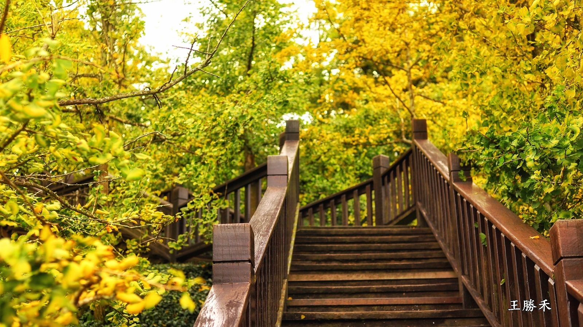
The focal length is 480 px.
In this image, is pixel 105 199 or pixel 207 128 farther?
pixel 207 128

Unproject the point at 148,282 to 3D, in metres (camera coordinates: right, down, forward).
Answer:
(-0.41, 0.34, 1.38)

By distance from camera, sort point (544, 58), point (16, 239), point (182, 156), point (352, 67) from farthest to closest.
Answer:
point (352, 67) → point (182, 156) → point (544, 58) → point (16, 239)

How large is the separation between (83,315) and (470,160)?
175 inches

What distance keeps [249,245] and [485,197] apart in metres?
2.04

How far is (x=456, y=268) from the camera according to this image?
13.7ft

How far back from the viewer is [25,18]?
374 cm

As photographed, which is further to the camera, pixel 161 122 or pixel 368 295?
pixel 161 122

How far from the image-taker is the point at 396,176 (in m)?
6.30

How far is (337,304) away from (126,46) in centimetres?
390

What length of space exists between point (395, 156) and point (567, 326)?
433 inches

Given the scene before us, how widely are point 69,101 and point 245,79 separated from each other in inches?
168

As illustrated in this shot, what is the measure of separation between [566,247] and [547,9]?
1.36 metres

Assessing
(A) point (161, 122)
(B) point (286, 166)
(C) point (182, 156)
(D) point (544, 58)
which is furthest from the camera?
(C) point (182, 156)

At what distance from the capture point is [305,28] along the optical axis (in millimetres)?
9094

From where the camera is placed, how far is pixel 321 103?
40.2 feet

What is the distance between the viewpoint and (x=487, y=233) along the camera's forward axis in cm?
325

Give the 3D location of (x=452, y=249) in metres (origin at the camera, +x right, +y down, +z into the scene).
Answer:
(1.46, 0.78, 4.38)

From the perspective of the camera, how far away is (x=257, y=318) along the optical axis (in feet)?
8.25

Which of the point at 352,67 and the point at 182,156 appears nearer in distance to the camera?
the point at 182,156

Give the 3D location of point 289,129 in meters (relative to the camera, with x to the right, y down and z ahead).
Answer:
(-0.02, -0.42, 5.91)

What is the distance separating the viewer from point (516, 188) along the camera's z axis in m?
3.20

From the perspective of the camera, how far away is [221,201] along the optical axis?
206 inches
